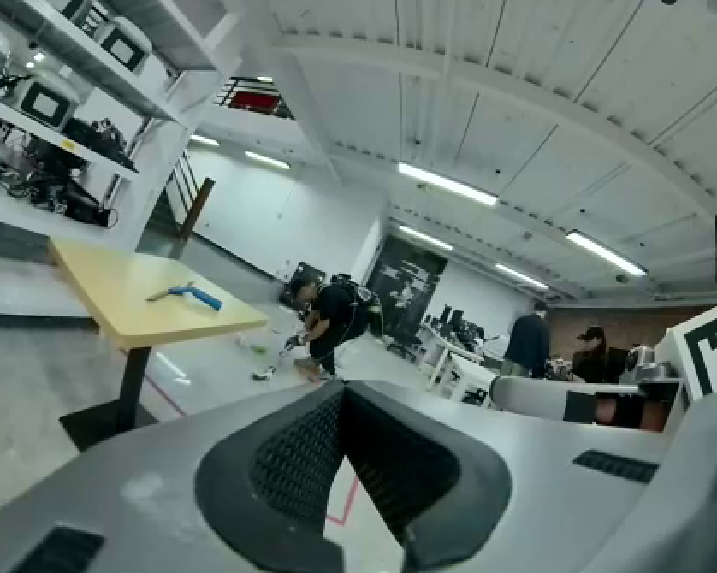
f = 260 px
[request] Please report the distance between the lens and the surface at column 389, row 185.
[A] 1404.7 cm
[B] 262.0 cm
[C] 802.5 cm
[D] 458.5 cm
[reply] [D]
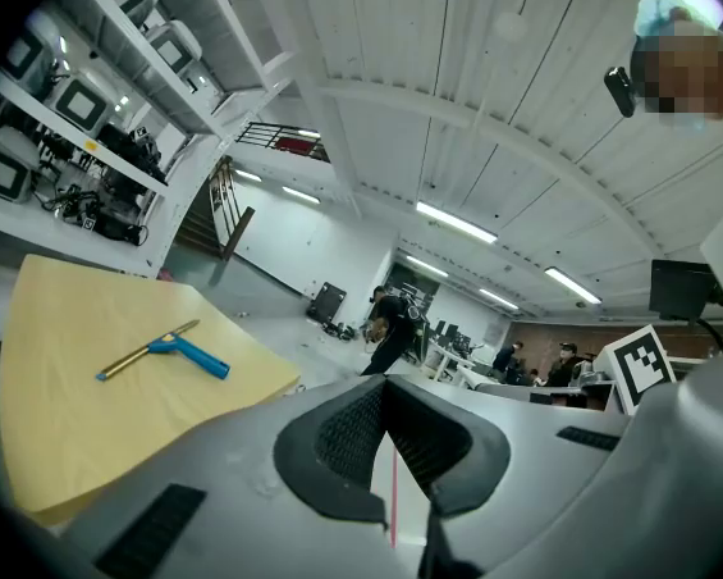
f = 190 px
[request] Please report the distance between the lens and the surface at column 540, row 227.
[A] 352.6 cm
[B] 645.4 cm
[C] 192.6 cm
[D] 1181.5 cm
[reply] [C]
